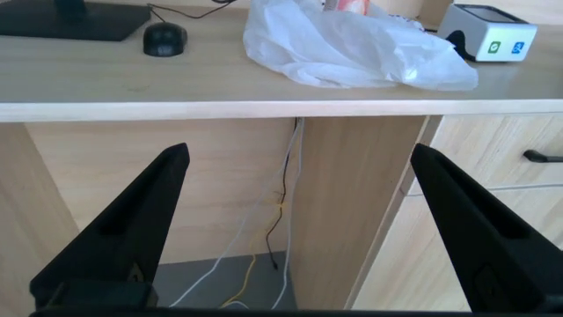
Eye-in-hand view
> the depth at the desk at (132,88)?
1: 32.2 inches
2: 53.4 inches
3: 11.7 inches
4: 19.5 inches
3: 11.7 inches
> What depth does the camera see pixel (89,167) at?
1: 100.7 inches
2: 33.0 inches
3: 57.7 inches
4: 175.9 inches
2: 33.0 inches
> Find the depth of pixel (310,103).
1: 11.8 inches
2: 25.3 inches
3: 17.3 inches
1: 11.8 inches
> Give me the range from the camera to pixel (390,37).
1: 10.1 inches
2: 30.8 inches
3: 17.7 inches
1: 10.1 inches
> What's the as-the-crow-flies distance from the desk at (132,88) to pixel (260,192)?
1: 29.7 inches
2: 49.0 inches
3: 10.9 inches
4: 18.0 inches
1: 29.7 inches
> i need the depth for pixel (353,301)
1: 24.5 inches
2: 49.7 inches
1: 24.5 inches
